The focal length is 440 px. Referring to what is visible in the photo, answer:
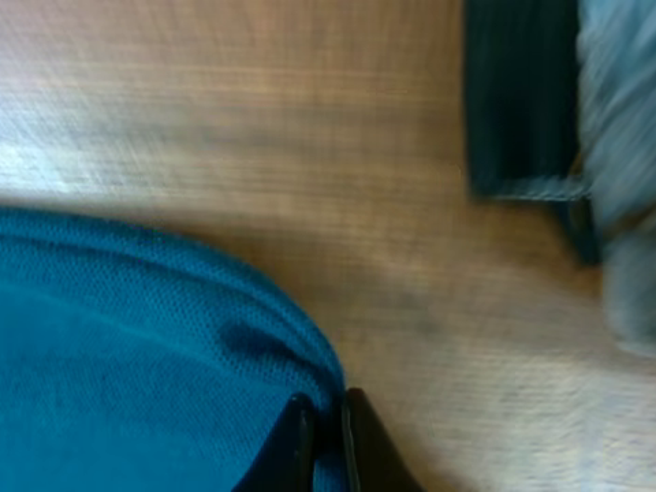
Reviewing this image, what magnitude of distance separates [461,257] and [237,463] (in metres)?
0.08

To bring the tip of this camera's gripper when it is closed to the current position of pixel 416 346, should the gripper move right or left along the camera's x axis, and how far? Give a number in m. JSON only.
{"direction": "right", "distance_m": 0.023}

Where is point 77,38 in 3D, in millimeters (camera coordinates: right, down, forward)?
(-67, -55, 118)

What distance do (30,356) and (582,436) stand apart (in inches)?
6.13

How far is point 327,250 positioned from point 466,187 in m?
0.04

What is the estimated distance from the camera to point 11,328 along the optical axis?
0.12m

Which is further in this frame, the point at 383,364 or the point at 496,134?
the point at 383,364

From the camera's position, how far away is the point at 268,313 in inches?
4.62

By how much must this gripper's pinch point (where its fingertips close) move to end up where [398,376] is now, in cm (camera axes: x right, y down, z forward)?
(1.8, 0.1, 2.7)

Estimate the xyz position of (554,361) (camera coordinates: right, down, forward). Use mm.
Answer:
(62, 31, 119)

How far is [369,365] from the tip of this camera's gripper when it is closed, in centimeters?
2.9

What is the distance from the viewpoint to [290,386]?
0.379 ft

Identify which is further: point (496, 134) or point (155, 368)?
point (155, 368)

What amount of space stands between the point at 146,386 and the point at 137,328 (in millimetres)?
17

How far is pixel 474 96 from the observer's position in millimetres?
98

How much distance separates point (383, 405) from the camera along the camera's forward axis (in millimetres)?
123

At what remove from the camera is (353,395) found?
0.280 feet

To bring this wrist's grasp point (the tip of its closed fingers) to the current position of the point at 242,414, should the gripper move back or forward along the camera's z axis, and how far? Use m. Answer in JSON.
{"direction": "forward", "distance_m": 0.026}

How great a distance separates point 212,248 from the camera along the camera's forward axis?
12.1cm

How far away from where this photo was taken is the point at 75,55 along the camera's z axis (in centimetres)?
11.8

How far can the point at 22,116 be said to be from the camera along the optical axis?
0.12m

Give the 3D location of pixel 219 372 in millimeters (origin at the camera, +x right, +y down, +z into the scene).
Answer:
(-29, 34, 119)

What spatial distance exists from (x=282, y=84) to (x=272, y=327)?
0.210ft

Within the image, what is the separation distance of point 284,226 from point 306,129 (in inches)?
1.04

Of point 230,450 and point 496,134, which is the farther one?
point 230,450
